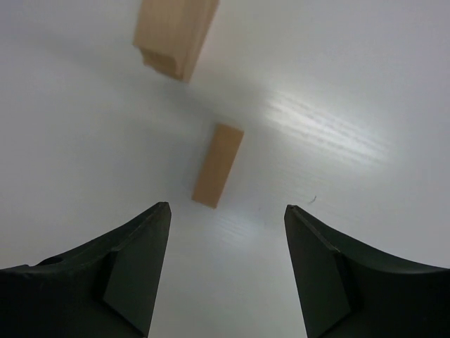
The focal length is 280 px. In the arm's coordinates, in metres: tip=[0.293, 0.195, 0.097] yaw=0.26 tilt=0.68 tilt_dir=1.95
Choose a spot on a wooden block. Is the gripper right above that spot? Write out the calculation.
Wooden block: pixel (227, 139)
Where the gripper would land: (237, 173)
Gap right in the image ≈ -0.009 m
Gap up in the image ≈ 0.032 m
Image right, in the arm's axes = (cos(yaw), sin(yaw)) = (cos(0.26), sin(0.26)) = (0.966, 0.257)
Image up, in the arm's axes = (-sin(yaw), cos(yaw)) = (-0.257, 0.966)
Move = gap right * image right + gap up * image up = -0.009 * (0.966, 0.257) + 0.032 * (-0.257, 0.966) = (-0.017, 0.029) m
New position = tip + move = (0.293, 0.195) + (-0.017, 0.029) = (0.276, 0.224) m
Length of the move = sqrt((-0.017)^2 + 0.029^2) = 0.034 m
Lined up (within 0.02 m)? 0.034 >= 0.02, so no
